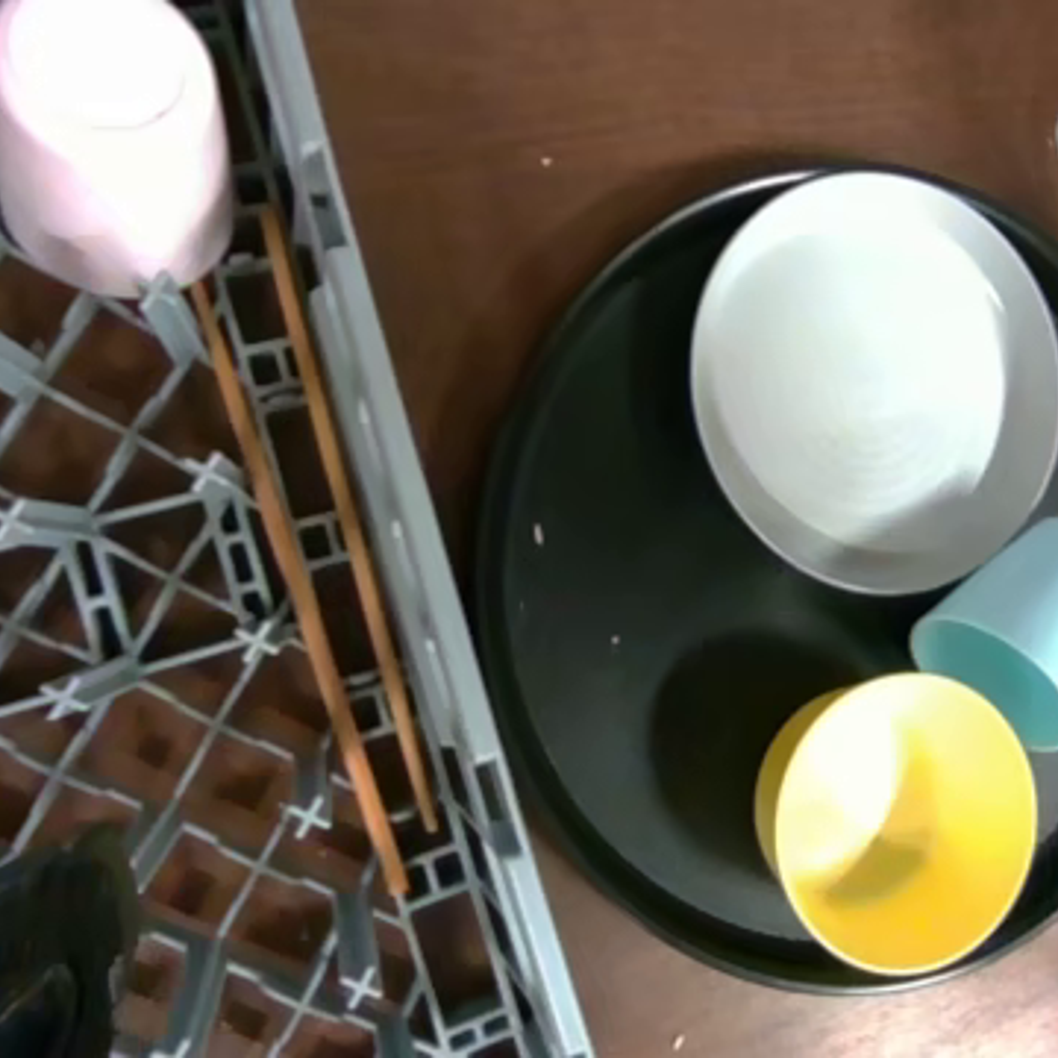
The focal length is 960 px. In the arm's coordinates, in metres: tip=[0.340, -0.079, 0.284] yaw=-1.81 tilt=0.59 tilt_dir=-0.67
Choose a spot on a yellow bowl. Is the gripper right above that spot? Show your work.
Yellow bowl: pixel (891, 803)
Where the gripper would land: (417, 679)
Offset right in the picture ≈ 0.214 m
Offset up in the picture ≈ -0.063 m
Picture right, in the arm's axes = (cos(yaw), sin(yaw)) = (cos(-1.81), sin(-1.81)) = (-0.237, -0.972)
Picture up, in the arm's axes = (-sin(yaw), cos(yaw)) = (0.972, -0.237)
Move = offset right × picture right + offset up × picture up = 0.214 × (-0.237, -0.972) + (-0.063) × (0.972, -0.237) = (-0.112, -0.193) m
New position = tip + move = (0.340, -0.079) + (-0.112, -0.193) = (0.228, -0.272) m
Length of the move = √((-0.112)² + (-0.193)²) = 0.223 m
Lined up (within 0.02 m)? 0.223 ≥ 0.02, so no
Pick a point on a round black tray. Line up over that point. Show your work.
Round black tray: pixel (662, 642)
Where the gripper would land: (417, 679)
Offset right in the picture ≈ 0.106 m
Offset up in the picture ≈ 0.009 m
Picture right, in the arm's axes = (cos(yaw), sin(yaw)) = (cos(-1.81), sin(-1.81)) = (-0.237, -0.972)
Picture up, in the arm's axes = (-sin(yaw), cos(yaw)) = (0.972, -0.237)
Move = offset right × picture right + offset up × picture up = 0.106 × (-0.237, -0.972) + 0.009 × (0.972, -0.237) = (-0.016, -0.105) m
New position = tip + move = (0.340, -0.079) + (-0.016, -0.105) = (0.324, -0.184) m
Length of the move = √((-0.016)² + (-0.105)²) = 0.106 m
Lined up before the move (within 0.02 m)? 0.106 ≥ 0.02, so no
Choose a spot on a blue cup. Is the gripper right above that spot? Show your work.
Blue cup: pixel (1024, 636)
Where the gripper would land: (417, 679)
Offset right in the picture ≈ 0.235 m
Offset up in the picture ≈ 0.014 m
Picture right, in the arm's axes = (cos(yaw), sin(yaw)) = (cos(-1.81), sin(-1.81)) = (-0.237, -0.972)
Picture up, in the arm's axes = (-sin(yaw), cos(yaw)) = (0.972, -0.237)
Move = offset right × picture right + offset up × picture up = 0.235 × (-0.237, -0.972) + 0.014 × (0.972, -0.237) = (-0.042, -0.232) m
New position = tip + move = (0.340, -0.079) + (-0.042, -0.232) = (0.298, -0.311) m
Length of the move = √((-0.042)² + (-0.232)²) = 0.236 m
Lined up (within 0.02 m)? 0.236 ≥ 0.02, so no
